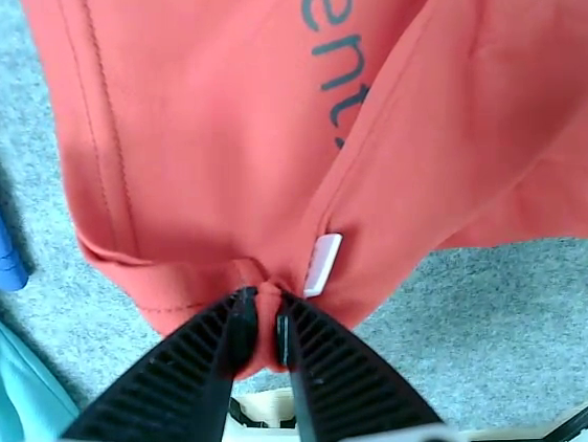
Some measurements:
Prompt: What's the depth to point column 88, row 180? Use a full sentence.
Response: The distance between the camera and point column 88, row 180 comes out to 16.1 centimetres.

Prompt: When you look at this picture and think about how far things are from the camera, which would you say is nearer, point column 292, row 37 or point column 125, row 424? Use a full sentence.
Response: For point column 292, row 37 versus point column 125, row 424, closer to the camera is point column 125, row 424.

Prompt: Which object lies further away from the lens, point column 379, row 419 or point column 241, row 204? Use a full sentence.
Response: Between point column 379, row 419 and point column 241, row 204, the one lying at greater depth is point column 241, row 204.

